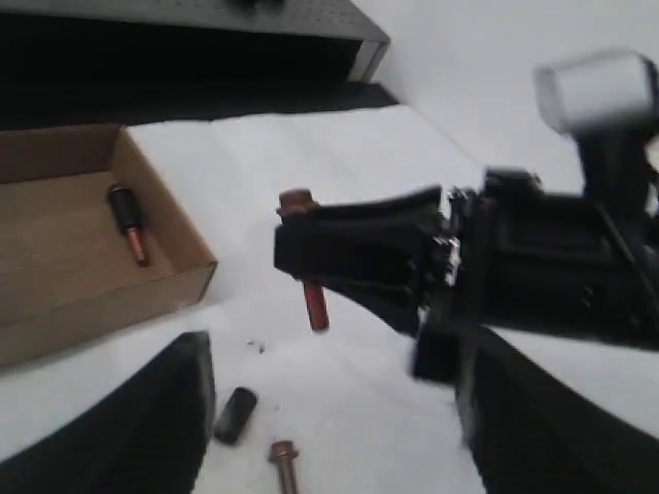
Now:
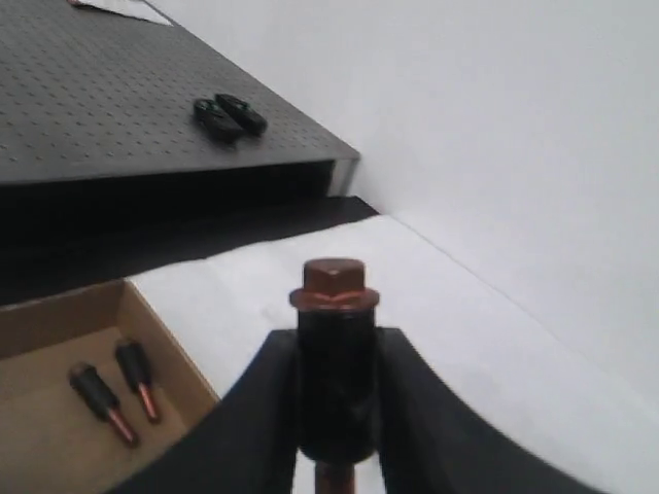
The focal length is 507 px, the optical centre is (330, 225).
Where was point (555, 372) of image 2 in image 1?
hidden
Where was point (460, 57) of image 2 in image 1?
out of view
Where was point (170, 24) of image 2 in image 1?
out of view
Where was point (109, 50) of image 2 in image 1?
out of view
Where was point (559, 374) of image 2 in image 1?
hidden
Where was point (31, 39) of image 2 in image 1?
out of view
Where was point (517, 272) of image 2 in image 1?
hidden
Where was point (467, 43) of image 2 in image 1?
out of view
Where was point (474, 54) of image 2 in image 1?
out of view
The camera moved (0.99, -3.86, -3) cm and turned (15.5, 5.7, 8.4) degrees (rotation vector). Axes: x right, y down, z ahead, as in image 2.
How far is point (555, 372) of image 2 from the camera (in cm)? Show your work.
Same point in image 1: hidden, so can't triangulate
Depth by eye ≈ 58.9 cm
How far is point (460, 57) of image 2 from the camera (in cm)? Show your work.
Same point in image 1: out of view, so can't triangulate
Depth by eye ≈ 67.7 cm
